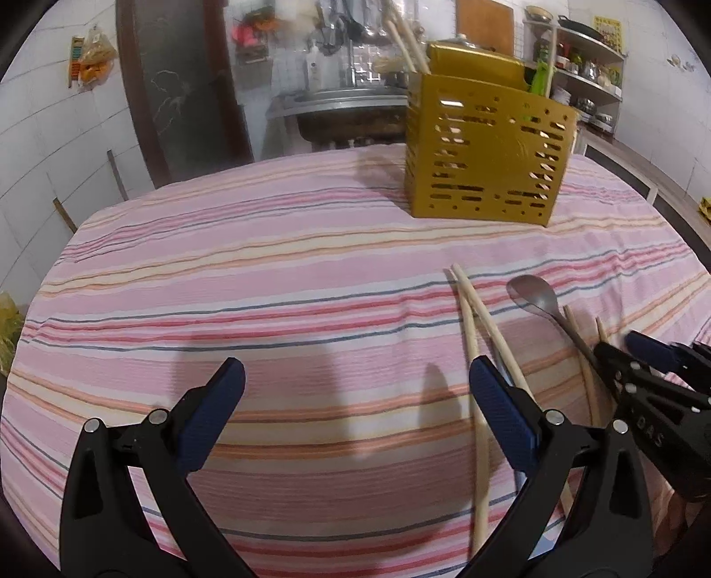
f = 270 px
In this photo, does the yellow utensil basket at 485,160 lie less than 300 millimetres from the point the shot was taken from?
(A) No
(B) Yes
(B)
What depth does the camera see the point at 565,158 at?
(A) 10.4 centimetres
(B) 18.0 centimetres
(B)
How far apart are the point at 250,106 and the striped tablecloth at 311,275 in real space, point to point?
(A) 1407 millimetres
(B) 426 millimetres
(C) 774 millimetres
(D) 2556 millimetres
(A)
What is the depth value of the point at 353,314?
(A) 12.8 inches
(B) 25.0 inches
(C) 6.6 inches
(C)
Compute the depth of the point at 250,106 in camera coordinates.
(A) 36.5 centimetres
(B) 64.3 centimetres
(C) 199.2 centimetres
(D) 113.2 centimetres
(D)
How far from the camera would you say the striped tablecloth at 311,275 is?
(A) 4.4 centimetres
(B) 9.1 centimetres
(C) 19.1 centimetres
(C)
